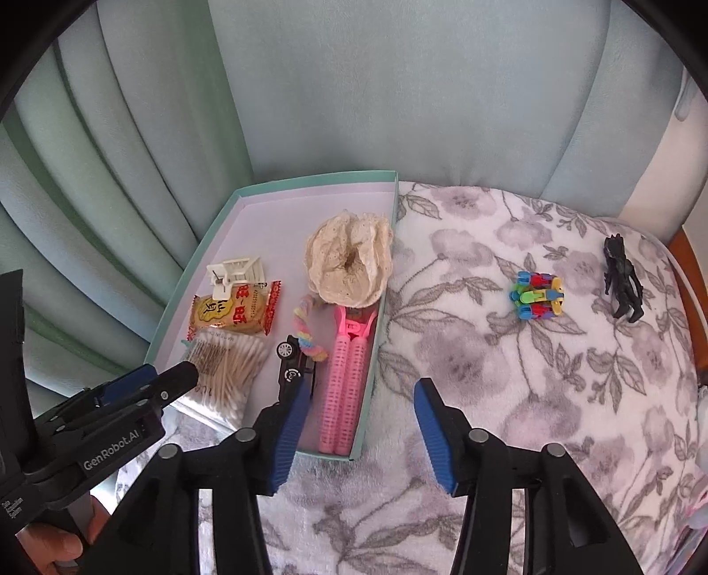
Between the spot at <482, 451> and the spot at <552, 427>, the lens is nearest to the spot at <482, 451>.
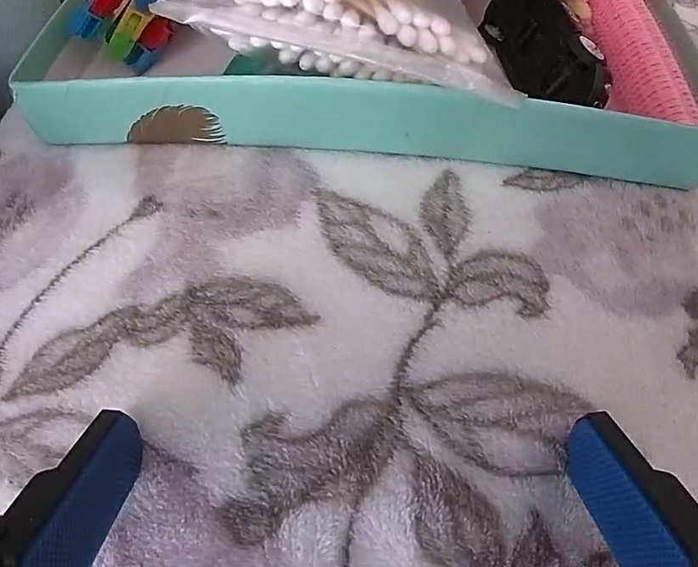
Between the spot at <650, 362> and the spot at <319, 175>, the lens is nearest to the spot at <650, 362>.
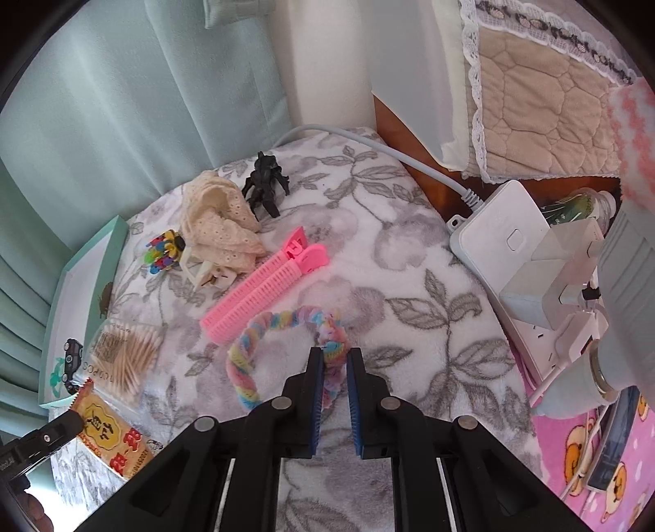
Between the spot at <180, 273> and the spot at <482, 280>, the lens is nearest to the spot at <482, 280>.
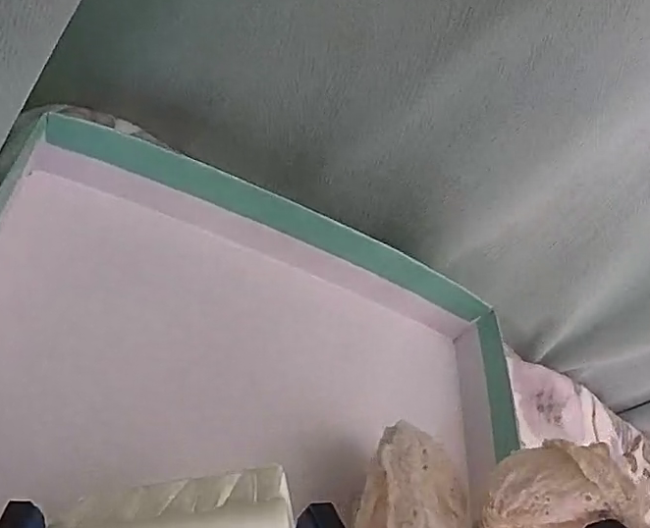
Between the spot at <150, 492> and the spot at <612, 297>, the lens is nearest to the spot at <150, 492>.
